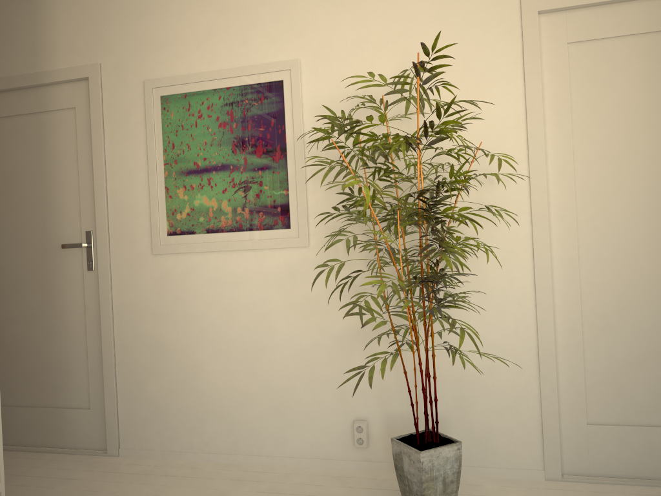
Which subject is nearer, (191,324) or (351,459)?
(351,459)

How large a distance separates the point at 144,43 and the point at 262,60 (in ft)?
2.14

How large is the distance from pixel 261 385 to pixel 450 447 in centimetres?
99

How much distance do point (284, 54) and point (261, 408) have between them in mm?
1686

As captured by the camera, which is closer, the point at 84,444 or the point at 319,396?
the point at 319,396

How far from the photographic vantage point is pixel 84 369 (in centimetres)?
305

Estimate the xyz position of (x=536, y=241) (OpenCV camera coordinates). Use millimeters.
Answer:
(864, -8, 2406)

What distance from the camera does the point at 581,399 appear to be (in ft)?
7.88

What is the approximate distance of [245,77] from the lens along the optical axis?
8.98 feet

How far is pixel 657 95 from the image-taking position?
7.62 feet

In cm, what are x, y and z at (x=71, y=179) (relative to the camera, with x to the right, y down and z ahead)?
(-138, -34, 305)

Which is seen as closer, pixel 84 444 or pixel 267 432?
pixel 267 432

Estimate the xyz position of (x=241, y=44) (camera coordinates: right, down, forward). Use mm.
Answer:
(-427, -959, 2752)

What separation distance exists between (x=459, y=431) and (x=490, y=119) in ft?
4.46

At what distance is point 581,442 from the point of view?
2.40 m

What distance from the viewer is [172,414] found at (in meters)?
2.87

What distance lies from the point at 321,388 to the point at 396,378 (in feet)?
1.17

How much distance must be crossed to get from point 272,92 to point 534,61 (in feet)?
3.83

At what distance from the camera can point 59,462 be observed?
2918mm

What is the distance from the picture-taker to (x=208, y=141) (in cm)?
279

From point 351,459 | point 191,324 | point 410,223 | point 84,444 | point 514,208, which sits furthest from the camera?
point 84,444

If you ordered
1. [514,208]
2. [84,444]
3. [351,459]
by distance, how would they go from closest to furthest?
[514,208], [351,459], [84,444]

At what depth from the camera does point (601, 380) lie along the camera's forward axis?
2389 millimetres
